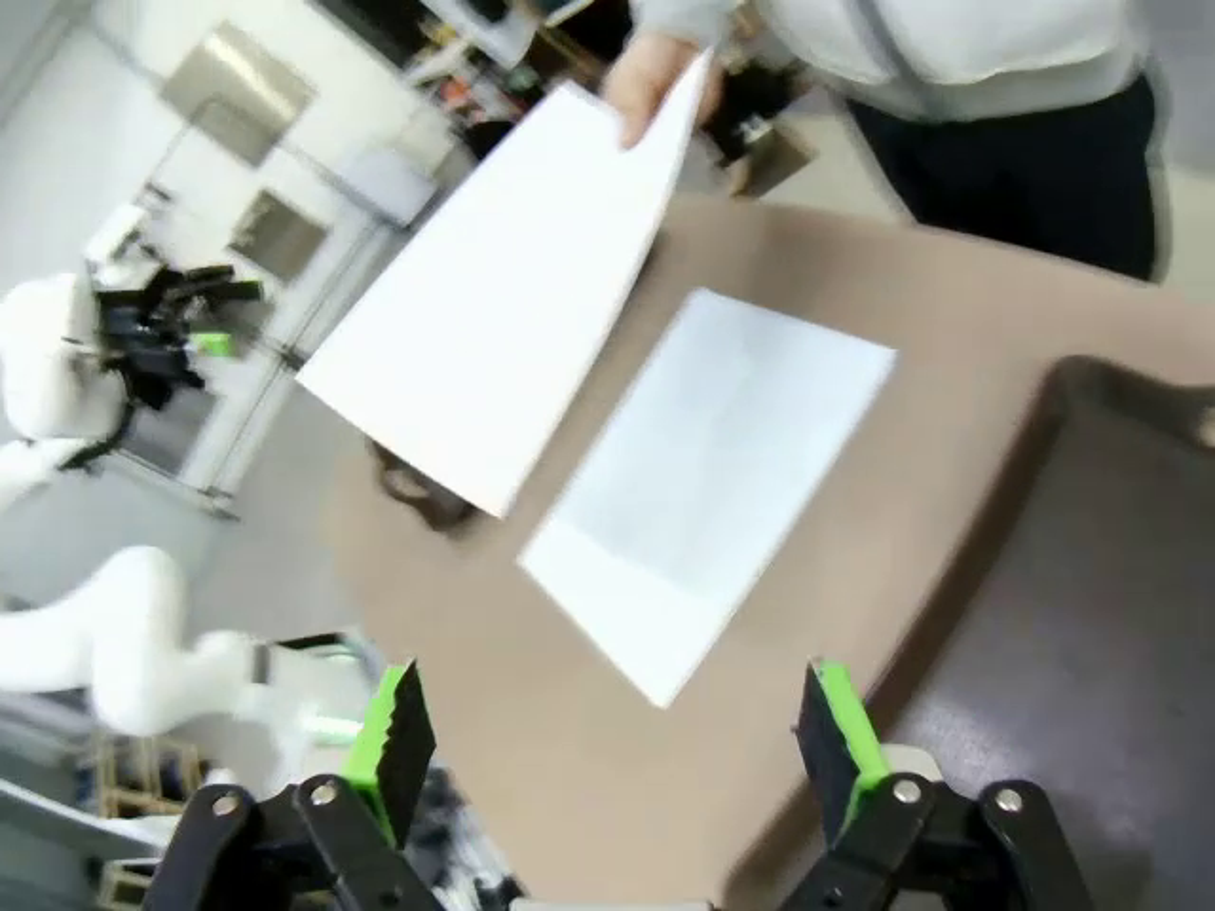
Need the farther of the paper sheet at (686, 498) and the dark tray at (1056, 665) from the camera.
paper sheet
How long is the paper sheet at (686, 498), measured along its longest visible side, in mm? Roughly is fine. Leave out the unit.
296
